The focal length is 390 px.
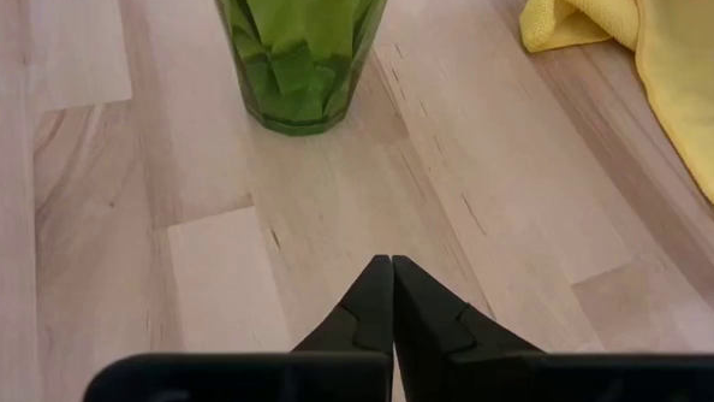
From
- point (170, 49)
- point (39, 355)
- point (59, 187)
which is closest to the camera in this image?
point (39, 355)

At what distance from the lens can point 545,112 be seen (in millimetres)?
250

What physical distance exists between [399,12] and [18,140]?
0.234 metres

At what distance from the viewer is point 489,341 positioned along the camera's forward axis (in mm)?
61

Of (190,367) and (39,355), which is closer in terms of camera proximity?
(190,367)

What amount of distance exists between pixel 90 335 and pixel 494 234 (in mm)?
188

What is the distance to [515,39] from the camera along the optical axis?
279 mm

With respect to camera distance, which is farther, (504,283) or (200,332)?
(504,283)

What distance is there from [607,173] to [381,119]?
0.466ft

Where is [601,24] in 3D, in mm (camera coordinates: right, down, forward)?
(174, -125, 274)

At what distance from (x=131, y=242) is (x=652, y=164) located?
30.0 centimetres

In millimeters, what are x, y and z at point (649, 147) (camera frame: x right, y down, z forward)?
(191, -35, 251)

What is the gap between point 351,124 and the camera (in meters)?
0.221

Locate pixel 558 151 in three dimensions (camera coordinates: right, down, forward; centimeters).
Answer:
(12.3, -3.0, 23.7)

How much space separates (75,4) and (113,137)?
102 mm

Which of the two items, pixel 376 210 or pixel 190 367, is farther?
pixel 376 210

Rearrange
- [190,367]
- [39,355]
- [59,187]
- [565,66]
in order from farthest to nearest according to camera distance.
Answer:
[565,66] → [59,187] → [39,355] → [190,367]

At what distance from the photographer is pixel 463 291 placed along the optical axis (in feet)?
0.611

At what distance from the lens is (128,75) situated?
0.213 meters

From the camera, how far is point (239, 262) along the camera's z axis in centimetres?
17.6

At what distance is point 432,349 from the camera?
0.219ft

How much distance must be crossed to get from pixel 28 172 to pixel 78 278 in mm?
60

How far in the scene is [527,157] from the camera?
23.0 centimetres
